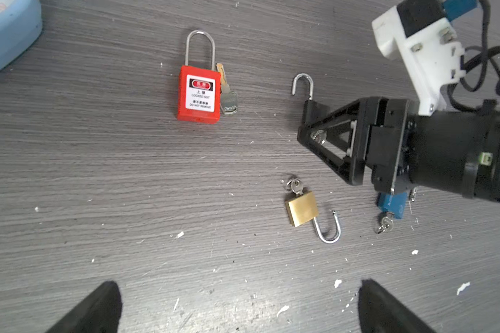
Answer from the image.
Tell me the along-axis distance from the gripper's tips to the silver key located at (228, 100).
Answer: 0.197 meters
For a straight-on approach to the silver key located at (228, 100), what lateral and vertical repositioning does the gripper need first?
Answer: left by 0.005 meters / up by 0.020 meters
